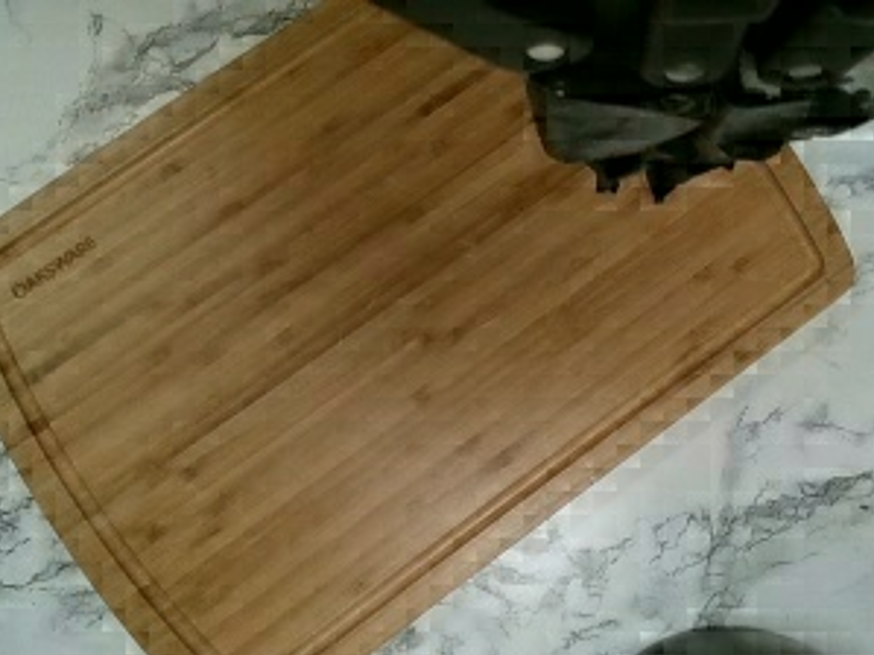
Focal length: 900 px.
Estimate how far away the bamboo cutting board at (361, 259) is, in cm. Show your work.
True span ≈ 29.2 cm
Endpoints: (220, 71), (550, 511)
Span in the image = sqrt((550 - 220)^2 + (511 - 71)^2) = 550 px
Distance from the camera = focal length * true span / span in the image = 900 * 29.2 / 550 = 47.8 cm
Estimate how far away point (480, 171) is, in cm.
47.9
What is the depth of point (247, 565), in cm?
44.7
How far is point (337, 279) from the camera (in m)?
0.468
